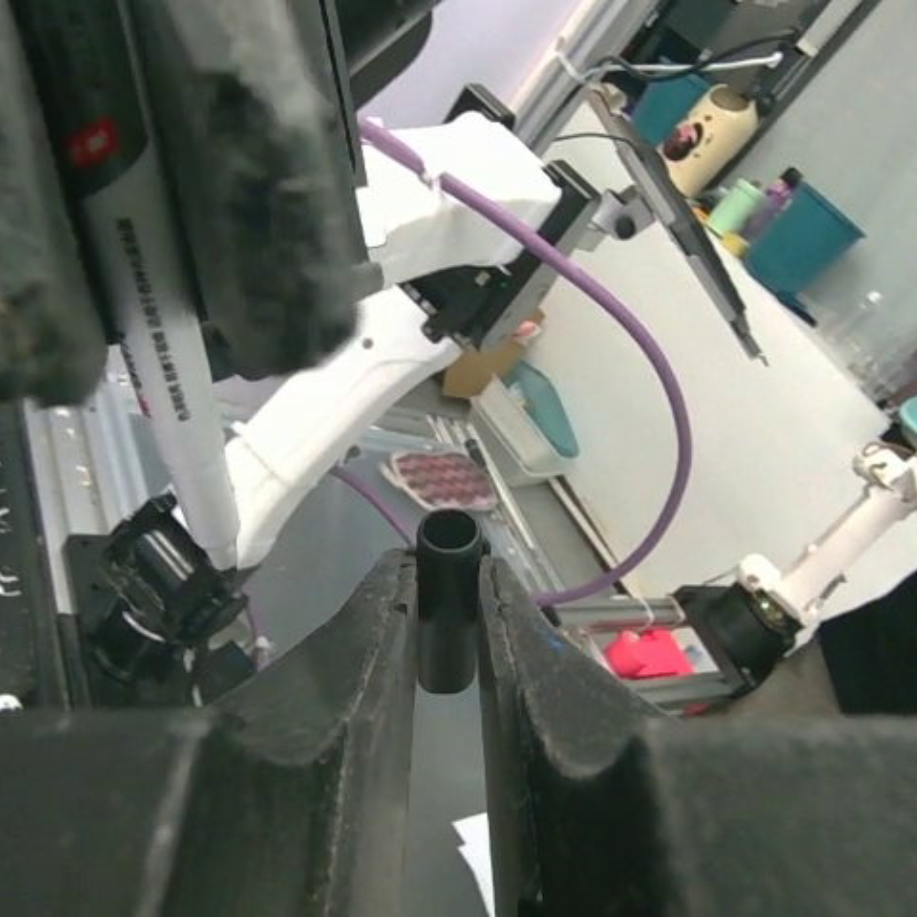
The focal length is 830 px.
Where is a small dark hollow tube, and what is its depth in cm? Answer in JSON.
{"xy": [451, 543], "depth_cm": 13.8}
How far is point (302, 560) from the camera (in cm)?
76.4
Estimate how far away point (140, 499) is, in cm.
69.6
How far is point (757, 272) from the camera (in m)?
2.47
